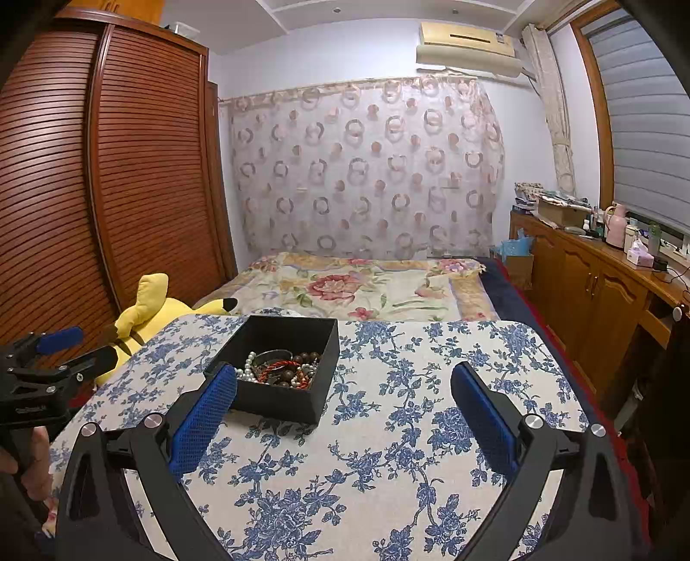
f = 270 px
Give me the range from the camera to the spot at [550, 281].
131.0 cm
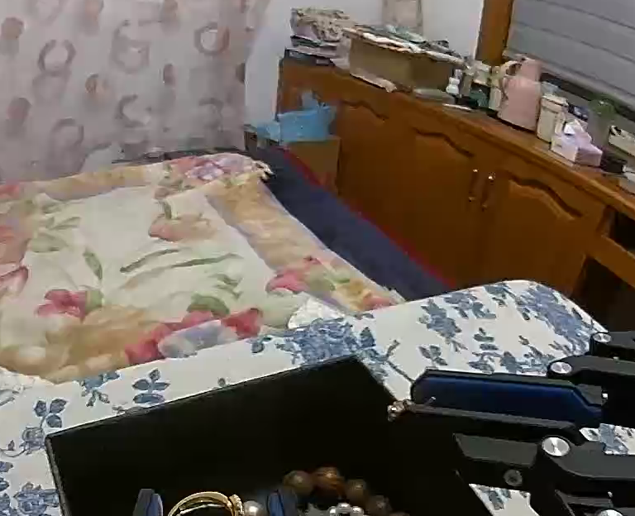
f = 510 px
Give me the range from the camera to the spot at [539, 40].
167.8 cm
